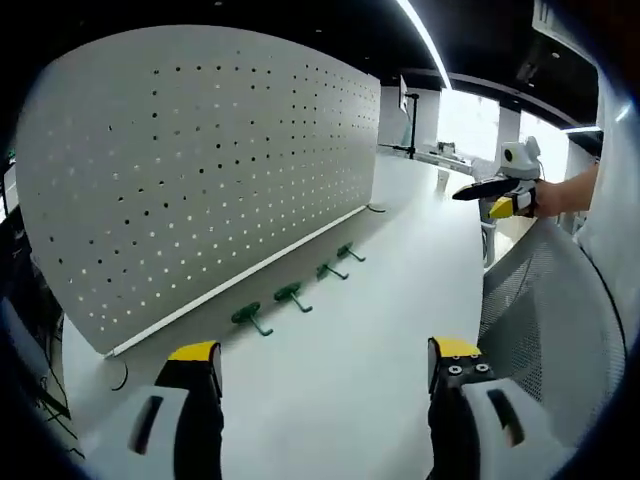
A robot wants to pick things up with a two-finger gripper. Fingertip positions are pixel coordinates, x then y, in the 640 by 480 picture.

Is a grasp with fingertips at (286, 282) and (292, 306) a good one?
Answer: Yes

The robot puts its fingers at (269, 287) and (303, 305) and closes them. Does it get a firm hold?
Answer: Yes

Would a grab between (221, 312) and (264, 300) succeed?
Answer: No

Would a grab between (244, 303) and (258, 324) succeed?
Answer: Yes

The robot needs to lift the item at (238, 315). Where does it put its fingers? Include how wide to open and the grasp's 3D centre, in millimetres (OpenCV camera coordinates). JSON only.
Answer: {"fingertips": [[225, 323], [268, 307]], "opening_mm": 63, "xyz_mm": [-99, 93, 253]}

